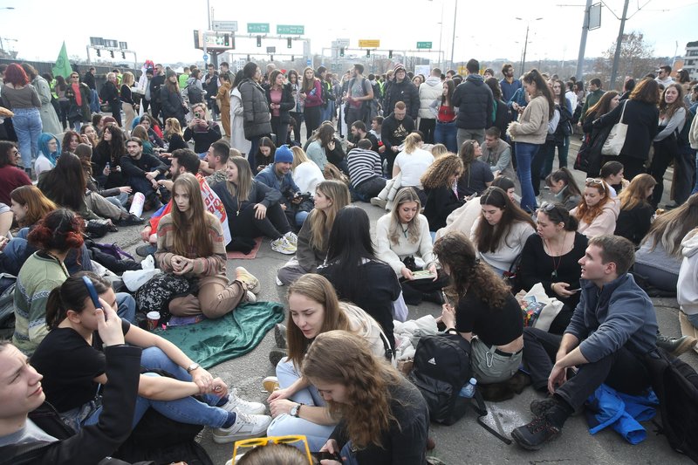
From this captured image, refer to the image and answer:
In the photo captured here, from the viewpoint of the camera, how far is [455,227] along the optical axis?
222 inches

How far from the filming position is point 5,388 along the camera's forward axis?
182 centimetres

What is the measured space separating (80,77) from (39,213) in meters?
14.8

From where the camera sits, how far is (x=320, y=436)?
278cm

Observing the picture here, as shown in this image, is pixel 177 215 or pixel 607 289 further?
pixel 177 215

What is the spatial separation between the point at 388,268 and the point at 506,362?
1.07m

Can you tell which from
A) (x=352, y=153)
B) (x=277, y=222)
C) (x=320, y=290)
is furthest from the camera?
(x=352, y=153)

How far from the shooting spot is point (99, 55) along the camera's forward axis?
58062 millimetres

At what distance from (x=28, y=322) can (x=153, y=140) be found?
755 cm

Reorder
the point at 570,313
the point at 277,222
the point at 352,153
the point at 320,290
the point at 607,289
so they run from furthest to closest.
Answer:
the point at 352,153 > the point at 277,222 > the point at 570,313 > the point at 607,289 > the point at 320,290

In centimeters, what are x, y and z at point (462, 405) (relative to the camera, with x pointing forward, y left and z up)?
(328, -77, -117)

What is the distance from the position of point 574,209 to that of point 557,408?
319 cm

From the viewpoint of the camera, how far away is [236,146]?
31.2 feet

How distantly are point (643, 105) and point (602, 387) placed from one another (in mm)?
5345

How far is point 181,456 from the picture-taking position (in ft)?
9.26

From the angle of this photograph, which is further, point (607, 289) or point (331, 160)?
point (331, 160)

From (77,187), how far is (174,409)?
4.04m

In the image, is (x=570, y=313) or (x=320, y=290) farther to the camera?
(x=570, y=313)

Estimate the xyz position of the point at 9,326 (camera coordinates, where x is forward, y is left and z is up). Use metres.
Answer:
(4.23, 2.97, -0.82)

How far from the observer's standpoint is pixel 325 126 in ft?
29.5

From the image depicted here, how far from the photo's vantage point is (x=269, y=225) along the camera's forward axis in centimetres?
656

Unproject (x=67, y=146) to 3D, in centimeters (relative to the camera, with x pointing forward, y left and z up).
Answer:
(766, 446, 137)

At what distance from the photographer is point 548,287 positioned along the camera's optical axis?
4.42m
